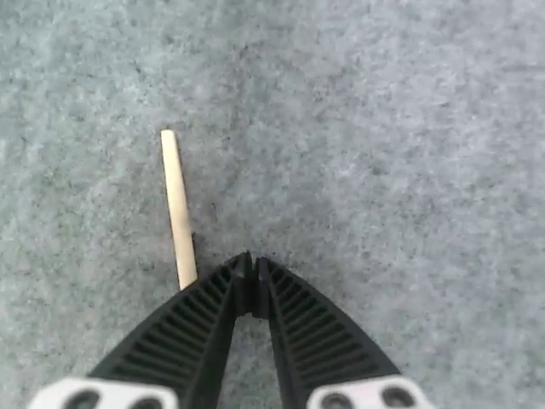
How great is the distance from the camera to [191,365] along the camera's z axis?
8.5cm

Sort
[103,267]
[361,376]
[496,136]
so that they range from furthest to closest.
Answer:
[103,267] → [496,136] → [361,376]

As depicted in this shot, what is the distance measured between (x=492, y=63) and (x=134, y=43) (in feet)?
0.397

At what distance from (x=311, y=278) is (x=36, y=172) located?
0.108 metres

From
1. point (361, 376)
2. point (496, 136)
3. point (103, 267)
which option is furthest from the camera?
point (103, 267)

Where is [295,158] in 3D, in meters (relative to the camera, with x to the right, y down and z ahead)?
(0.005, -0.015, 0.124)

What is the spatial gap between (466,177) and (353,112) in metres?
0.039

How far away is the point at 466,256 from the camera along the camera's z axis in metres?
0.111

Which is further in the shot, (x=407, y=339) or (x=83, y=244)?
(x=83, y=244)

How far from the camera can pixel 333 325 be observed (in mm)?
94

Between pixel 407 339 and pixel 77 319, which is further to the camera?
pixel 77 319

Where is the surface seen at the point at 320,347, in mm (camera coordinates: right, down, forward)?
(9, 33, 89)

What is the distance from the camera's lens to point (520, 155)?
0.110 m

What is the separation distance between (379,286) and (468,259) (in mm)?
26

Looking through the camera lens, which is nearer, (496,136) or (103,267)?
(496,136)

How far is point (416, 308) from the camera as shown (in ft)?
0.369

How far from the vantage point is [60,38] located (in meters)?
0.147

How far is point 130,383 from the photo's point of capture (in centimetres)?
7.7

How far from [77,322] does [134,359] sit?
64 millimetres

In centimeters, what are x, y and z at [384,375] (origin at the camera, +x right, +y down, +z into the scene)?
(2.2, 3.5, 8.0)

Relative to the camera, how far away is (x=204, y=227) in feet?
0.421

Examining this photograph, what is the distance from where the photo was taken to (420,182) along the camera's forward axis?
0.379 feet

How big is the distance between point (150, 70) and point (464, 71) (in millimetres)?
105
